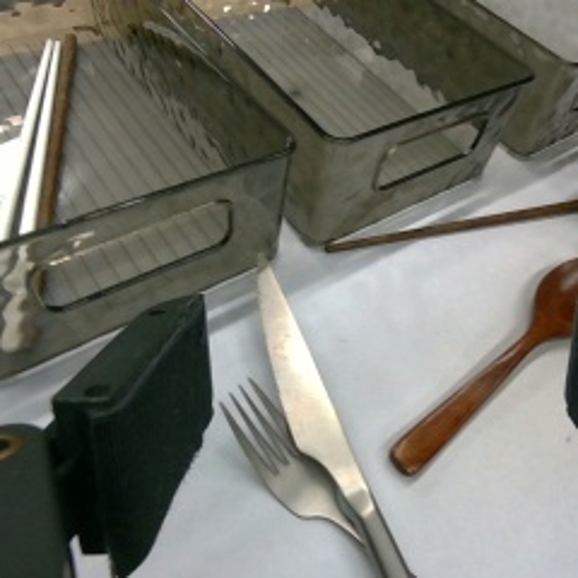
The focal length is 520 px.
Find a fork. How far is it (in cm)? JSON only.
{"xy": [297, 480], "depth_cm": 21.5}
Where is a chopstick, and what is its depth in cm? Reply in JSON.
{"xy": [576, 205], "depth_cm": 35.8}
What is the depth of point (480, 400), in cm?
25.1
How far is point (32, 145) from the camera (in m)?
0.294
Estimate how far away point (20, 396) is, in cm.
21.8
